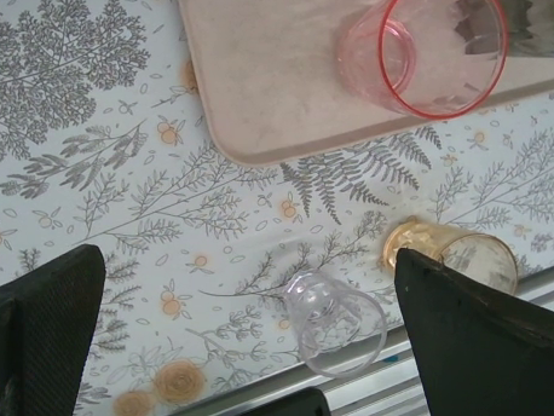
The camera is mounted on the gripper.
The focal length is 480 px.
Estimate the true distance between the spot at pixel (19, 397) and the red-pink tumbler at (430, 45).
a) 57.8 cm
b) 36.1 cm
b
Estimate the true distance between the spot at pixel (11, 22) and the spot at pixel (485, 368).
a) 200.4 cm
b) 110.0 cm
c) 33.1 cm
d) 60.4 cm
c
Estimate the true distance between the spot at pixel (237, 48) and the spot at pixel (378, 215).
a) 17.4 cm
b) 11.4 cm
a
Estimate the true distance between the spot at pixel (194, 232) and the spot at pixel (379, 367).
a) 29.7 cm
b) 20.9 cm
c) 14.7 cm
b
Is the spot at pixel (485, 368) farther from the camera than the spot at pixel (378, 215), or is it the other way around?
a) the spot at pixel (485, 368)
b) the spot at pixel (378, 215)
b
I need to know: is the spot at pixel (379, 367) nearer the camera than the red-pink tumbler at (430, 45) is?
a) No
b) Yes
a
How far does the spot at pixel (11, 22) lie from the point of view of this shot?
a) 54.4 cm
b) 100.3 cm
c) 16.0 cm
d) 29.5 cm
d
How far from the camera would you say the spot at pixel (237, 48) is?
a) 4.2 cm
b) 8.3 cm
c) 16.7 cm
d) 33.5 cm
d
